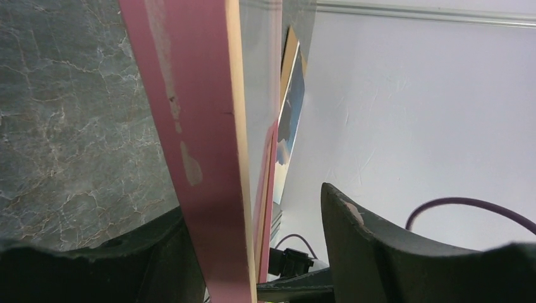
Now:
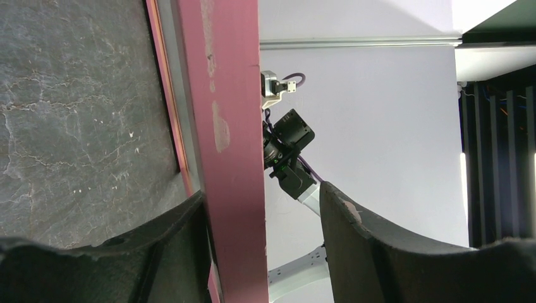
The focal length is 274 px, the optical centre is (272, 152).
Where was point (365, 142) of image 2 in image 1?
[471, 142]
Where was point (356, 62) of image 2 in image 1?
[488, 44]
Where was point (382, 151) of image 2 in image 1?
[492, 157]
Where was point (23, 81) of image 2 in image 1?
out of view
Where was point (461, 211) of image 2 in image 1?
out of view
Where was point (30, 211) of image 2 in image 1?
[133, 94]
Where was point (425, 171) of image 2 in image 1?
out of view
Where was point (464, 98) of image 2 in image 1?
out of view
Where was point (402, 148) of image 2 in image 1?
[522, 160]
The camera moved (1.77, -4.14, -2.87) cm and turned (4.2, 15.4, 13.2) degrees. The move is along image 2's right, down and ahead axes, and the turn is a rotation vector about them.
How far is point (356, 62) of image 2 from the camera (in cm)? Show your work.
Match in image 1: (488, 44)
Lens distortion: small
With the camera's turn undone = (488, 44) rotated by (-4.2, -15.4, -13.2) degrees = (362, 48)
Disparity in y = 48 − 62 = -14 px
Pixels from centre = 48 − 152 = -104 px
Depth = (focal length × move down − pixels from centre × move ahead) ÷ disparity = (274 × (-4.14) − (-104) × (-2.87)) ÷ (-14) = (-1134.36 − 298.48) ÷ (-14) = -1432.84 ÷ (-14) = 102.3 cm
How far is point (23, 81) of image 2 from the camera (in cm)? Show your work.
Match in image 1: out of view, so can't triangulate
Depth ≈ 19.2 cm
